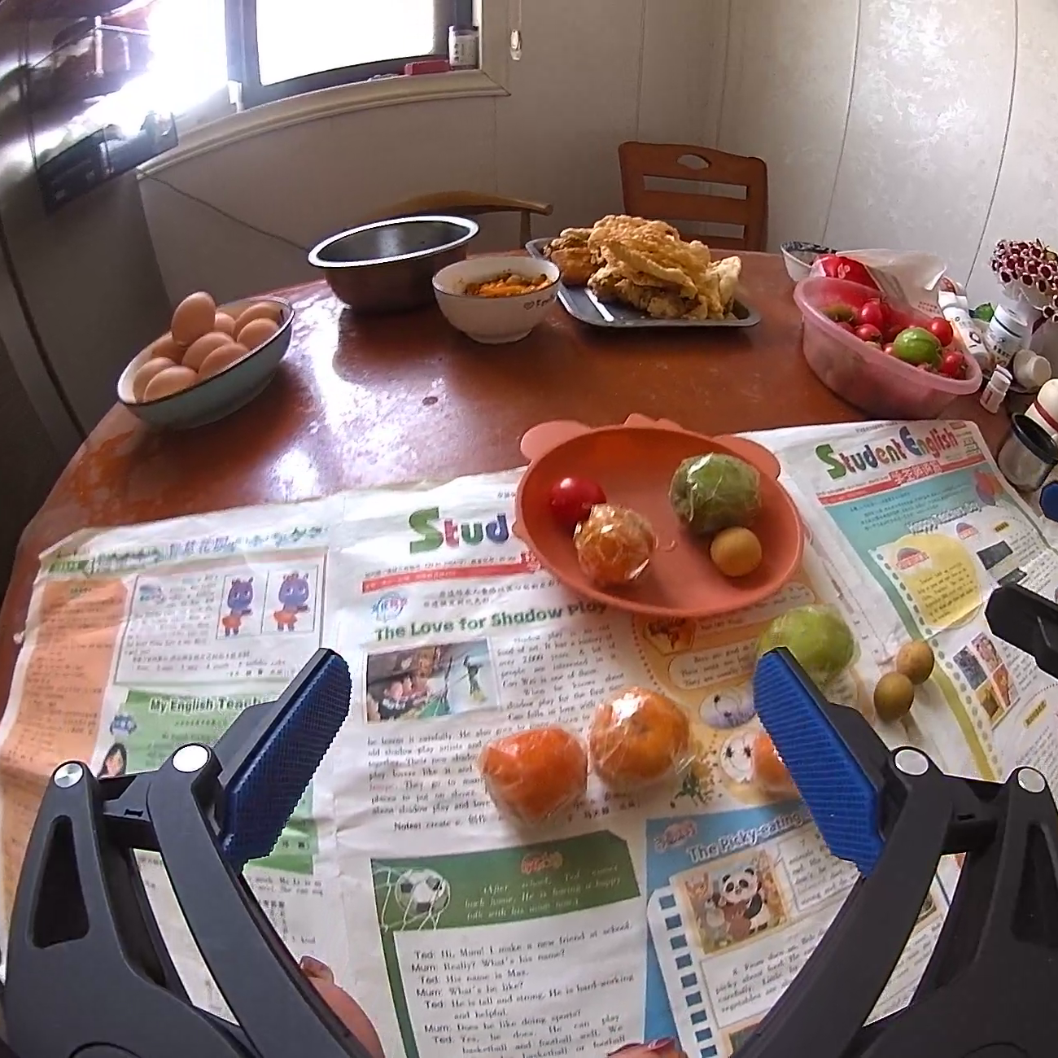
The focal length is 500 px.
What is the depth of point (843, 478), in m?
0.32
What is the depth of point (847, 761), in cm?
6.7
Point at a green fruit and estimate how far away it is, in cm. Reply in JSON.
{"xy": [818, 637], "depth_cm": 19.4}
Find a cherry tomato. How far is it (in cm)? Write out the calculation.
Position in the image: (574, 497)
Edges: (553, 515), (593, 482)
Apparent span = √((593 - 553)² + (515 - 482)²) = 52 px
True span ≈ 2.8 cm
Distance from the camera = focal length · true span / apparent span = 500 · 2.8 / 52 = 26.9 cm
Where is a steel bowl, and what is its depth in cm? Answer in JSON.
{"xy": [379, 266], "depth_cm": 41.5}
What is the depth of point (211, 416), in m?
0.34
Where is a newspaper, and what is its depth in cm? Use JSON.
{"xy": [660, 912], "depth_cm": 14.9}
